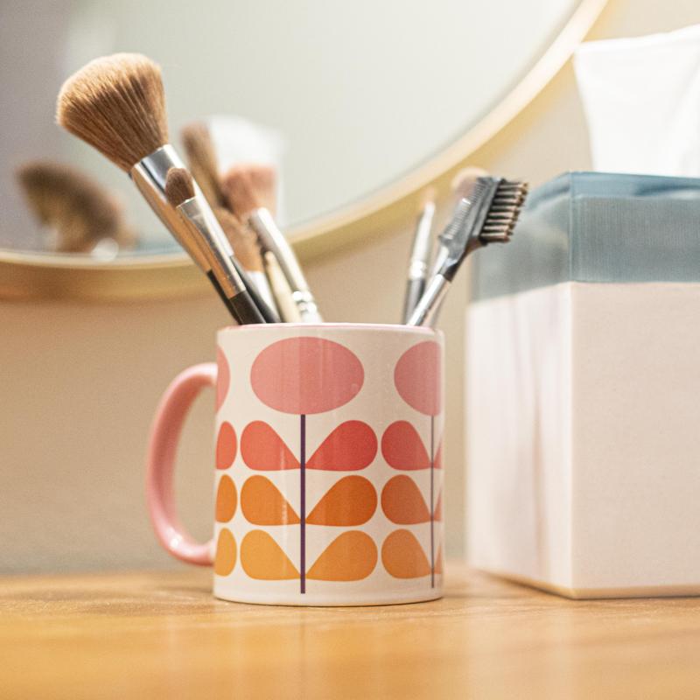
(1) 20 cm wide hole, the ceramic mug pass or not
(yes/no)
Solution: yes
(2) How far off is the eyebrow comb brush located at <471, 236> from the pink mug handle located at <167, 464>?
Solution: 14.2 cm
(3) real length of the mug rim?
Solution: 7.8 cm
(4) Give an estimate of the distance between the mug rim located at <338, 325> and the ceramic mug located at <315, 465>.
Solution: 4.8 cm
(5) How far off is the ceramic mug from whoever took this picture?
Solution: 54.6 cm
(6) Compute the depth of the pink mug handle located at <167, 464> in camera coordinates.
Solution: 60.7 cm
